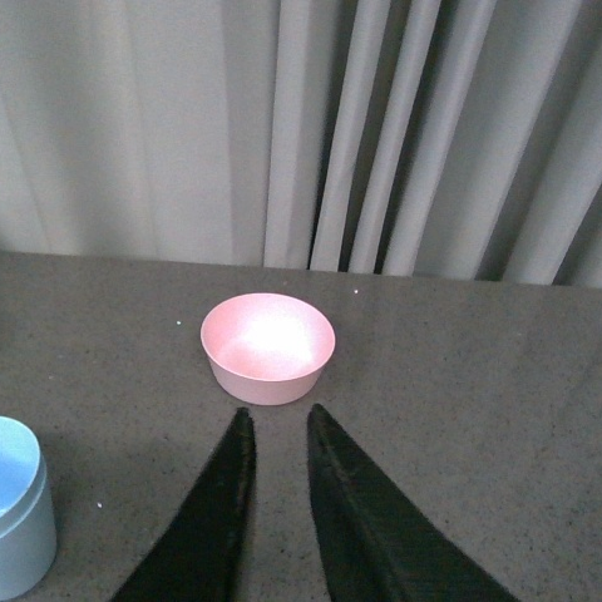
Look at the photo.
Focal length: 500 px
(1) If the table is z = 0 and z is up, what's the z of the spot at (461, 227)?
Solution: 6.1 cm
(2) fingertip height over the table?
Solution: 24.8 cm
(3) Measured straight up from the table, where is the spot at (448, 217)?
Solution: 7.3 cm
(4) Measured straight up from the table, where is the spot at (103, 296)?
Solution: 0.0 cm
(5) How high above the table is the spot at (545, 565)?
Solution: 0.0 cm
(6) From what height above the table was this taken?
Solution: 32.6 cm
